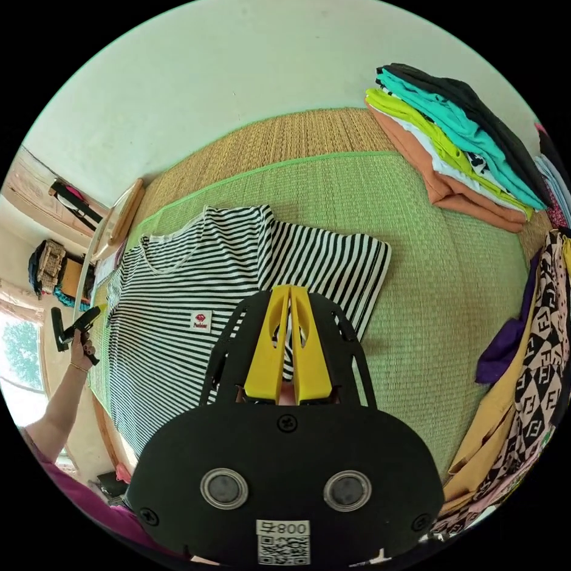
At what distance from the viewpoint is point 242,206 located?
1.071ft

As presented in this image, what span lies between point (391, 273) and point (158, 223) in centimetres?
62.9

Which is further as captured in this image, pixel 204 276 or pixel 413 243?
pixel 204 276

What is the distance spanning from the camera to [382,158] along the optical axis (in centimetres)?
25.6

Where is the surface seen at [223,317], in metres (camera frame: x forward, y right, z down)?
(0.268, -0.103, 0.054)

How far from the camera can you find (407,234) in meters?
0.211

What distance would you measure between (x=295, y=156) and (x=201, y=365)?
474mm

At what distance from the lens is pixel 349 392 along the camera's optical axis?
0.184 ft

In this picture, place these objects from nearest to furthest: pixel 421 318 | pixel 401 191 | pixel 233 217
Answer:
pixel 421 318 → pixel 401 191 → pixel 233 217

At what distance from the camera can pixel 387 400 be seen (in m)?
0.164

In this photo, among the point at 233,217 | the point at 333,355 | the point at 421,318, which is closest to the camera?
the point at 333,355

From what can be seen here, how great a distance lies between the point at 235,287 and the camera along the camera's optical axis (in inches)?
10.89

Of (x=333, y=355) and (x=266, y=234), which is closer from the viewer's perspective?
(x=333, y=355)

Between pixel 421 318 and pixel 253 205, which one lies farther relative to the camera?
pixel 253 205

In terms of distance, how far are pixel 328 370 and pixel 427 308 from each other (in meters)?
0.205

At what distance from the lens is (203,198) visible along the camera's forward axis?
1.242 feet

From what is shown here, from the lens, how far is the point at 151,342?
1.035 ft

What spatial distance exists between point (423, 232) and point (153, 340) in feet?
1.880

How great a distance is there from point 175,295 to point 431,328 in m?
0.456

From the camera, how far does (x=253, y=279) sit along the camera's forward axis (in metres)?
0.268

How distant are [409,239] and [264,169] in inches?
13.04

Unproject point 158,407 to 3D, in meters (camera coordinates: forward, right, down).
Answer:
(0.261, -0.299, 0.282)

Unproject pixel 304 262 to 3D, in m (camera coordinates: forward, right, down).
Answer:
(0.251, 0.029, -0.034)
